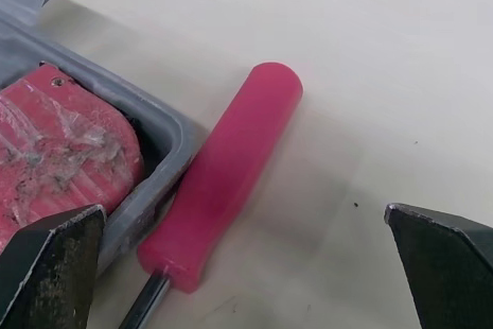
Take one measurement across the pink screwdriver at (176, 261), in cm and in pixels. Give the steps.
Physical size ≈ 1.8 cm
Endpoints: (143, 242), (199, 274)
Size in pixels = √((199 - 143)² + (274 - 242)²) = 64 px
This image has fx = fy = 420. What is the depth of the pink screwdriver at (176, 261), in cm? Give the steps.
Depth = focal length · physical size / size in pixels = 420 · 1.8 / 64 = 11.8 cm
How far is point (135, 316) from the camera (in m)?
0.111
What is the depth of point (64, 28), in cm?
19.1
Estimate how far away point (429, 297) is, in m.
0.082
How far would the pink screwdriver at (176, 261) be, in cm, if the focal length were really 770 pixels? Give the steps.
Depth = focal length · physical size / size in pixels = 770 · 1.8 / 64 = 21.7 cm
